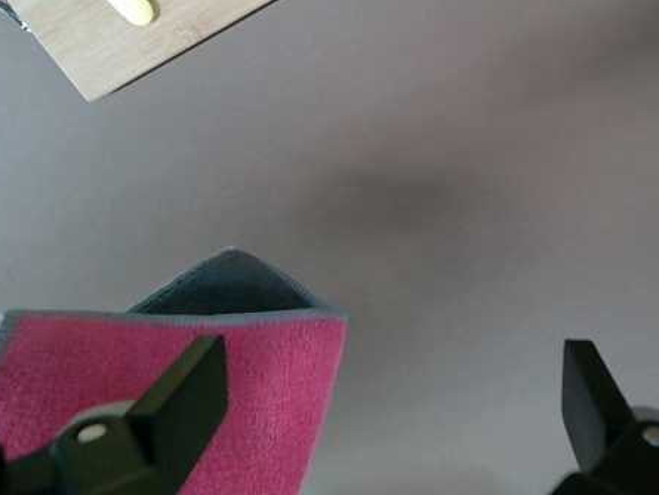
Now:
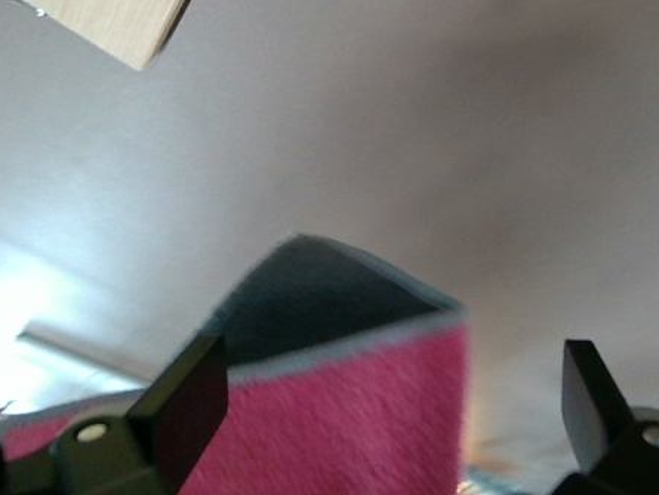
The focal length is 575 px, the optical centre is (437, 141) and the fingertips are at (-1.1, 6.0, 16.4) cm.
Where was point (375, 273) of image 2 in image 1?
[286, 284]
